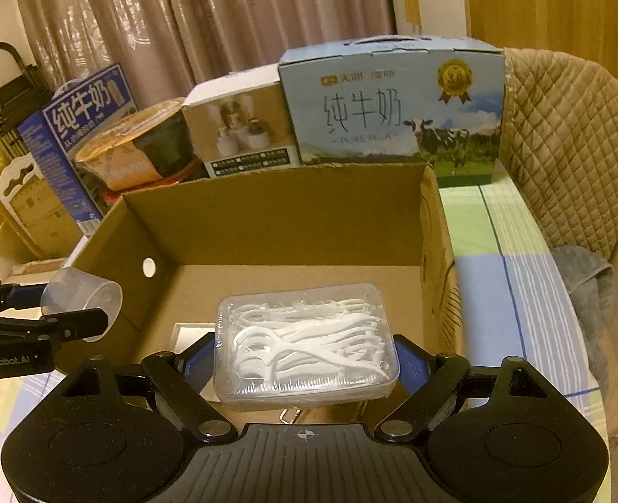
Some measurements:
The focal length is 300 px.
A string stretched from the spot at pixel (561, 298) to the spot at pixel (171, 139) would measure 51.2 cm.
Of the spot at pixel (267, 382) and the spot at pixel (302, 100), the one with the larger depth is the spot at pixel (302, 100).
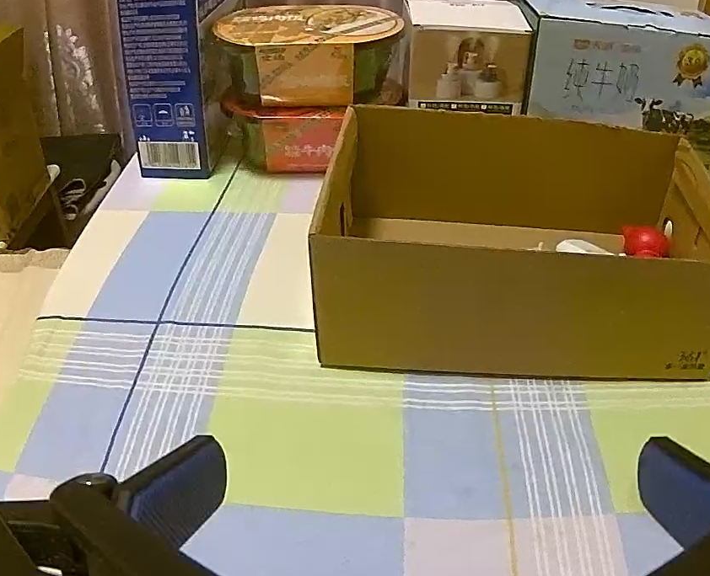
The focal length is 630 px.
A string stretched from the spot at pixel (472, 242) to the small white box located at (465, 50) would measure 20.9 cm.
Of the light blue milk carton located at (632, 61) and the spot at pixel (498, 318), the one with the larger depth is the light blue milk carton located at (632, 61).
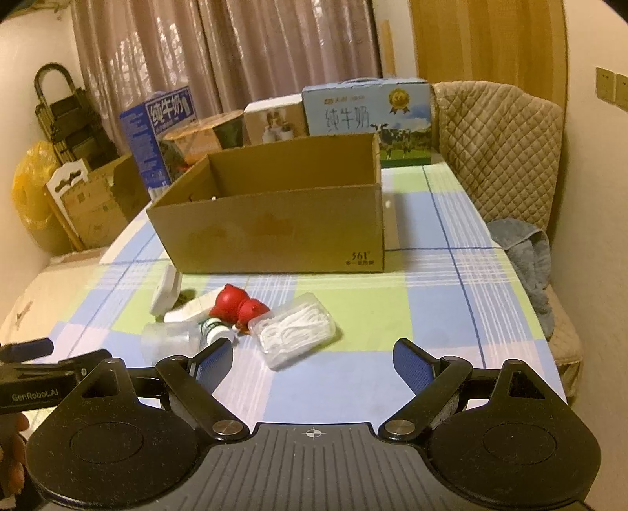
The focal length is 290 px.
A string stretched from the grey towel located at (526, 260) to the quilted chair located at (499, 149) would measure 30.2 cm.
Of the grey towel located at (526, 260) and the spot at pixel (439, 390), the one with the larger depth is the grey towel located at (526, 260).
